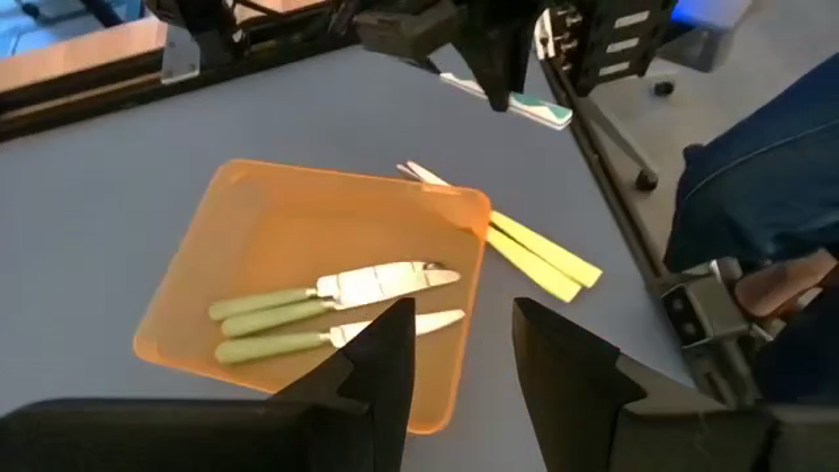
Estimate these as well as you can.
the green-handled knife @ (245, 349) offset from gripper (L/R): Left: 17 centimetres.
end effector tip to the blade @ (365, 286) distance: 28 centimetres.
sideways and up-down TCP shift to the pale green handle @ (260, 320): Left: 16 centimetres / down: 14 centimetres.
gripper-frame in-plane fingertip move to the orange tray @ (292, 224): Left: 14 centimetres / down: 8 centimetres.
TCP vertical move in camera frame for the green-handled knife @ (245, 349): Down.
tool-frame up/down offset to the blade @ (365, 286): Down: 12 centimetres.
